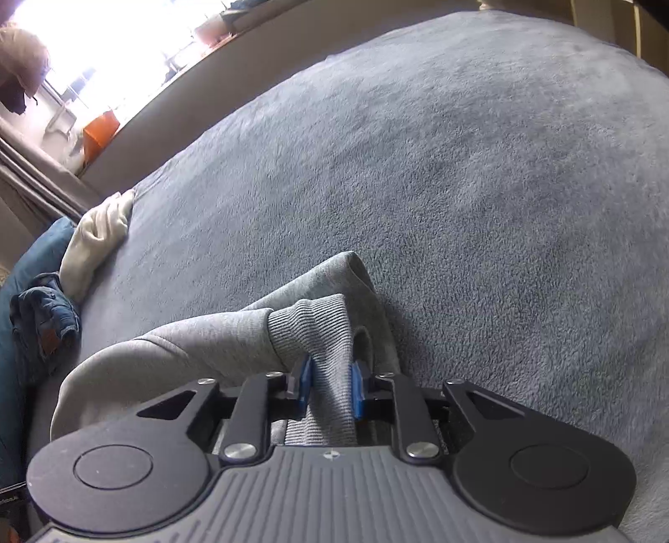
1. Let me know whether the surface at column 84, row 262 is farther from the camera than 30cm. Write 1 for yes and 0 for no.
1
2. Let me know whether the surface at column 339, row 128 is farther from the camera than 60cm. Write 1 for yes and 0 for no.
0
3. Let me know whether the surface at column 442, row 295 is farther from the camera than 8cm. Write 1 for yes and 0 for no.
1
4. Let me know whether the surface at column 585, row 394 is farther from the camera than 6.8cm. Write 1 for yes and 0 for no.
1
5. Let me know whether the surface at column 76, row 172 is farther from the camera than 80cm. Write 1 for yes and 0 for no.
1
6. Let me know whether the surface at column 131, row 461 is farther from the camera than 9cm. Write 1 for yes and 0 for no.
0
